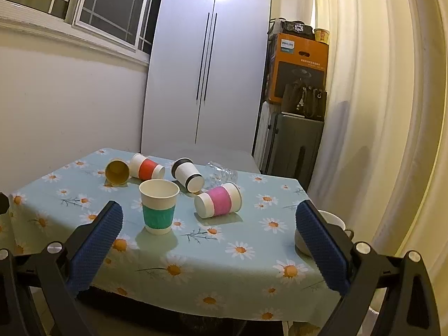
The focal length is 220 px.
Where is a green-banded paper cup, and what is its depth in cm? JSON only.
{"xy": [152, 189], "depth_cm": 39.4}
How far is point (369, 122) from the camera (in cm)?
88.0
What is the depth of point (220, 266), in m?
0.319
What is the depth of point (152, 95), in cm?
183.8
